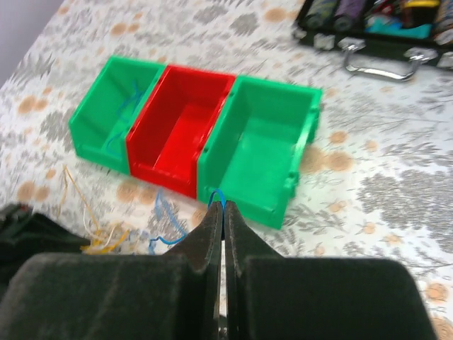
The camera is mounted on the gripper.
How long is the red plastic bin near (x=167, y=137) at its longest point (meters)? It measures roughly 0.179 m.
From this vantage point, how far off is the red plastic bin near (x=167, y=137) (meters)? Roughly 0.470 m.
